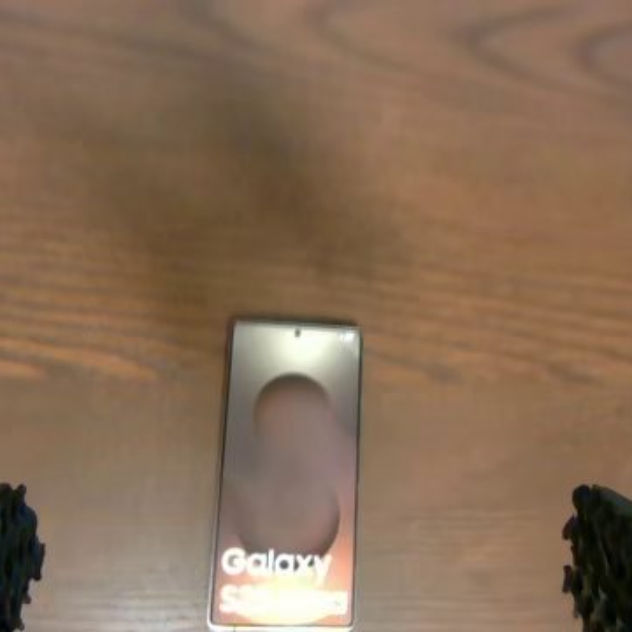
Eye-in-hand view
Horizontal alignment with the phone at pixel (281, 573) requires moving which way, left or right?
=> left
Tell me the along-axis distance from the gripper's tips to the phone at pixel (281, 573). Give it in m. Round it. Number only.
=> 0.14
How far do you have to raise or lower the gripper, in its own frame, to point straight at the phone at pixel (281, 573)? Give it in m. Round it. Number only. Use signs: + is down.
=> 0.18
